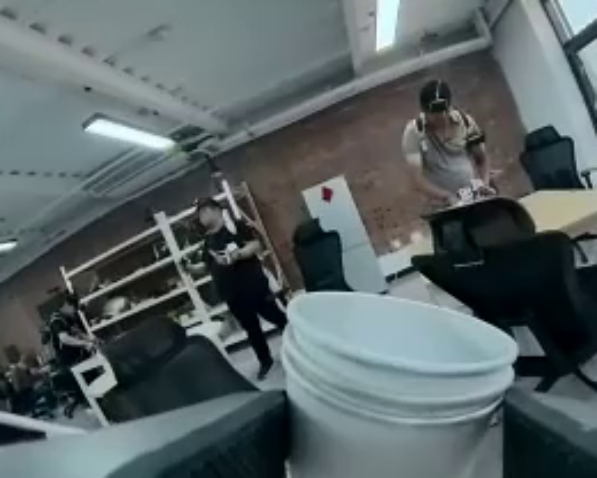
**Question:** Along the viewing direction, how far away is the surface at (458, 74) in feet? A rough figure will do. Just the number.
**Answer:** 13

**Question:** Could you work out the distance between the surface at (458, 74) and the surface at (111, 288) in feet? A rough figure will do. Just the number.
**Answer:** 18

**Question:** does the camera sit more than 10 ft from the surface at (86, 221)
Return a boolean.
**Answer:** True

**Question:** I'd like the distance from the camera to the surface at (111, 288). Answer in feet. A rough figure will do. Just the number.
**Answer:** 15

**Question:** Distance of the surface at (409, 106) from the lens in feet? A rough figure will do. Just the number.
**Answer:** 14

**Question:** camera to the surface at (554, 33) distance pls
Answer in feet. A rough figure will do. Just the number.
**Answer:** 9

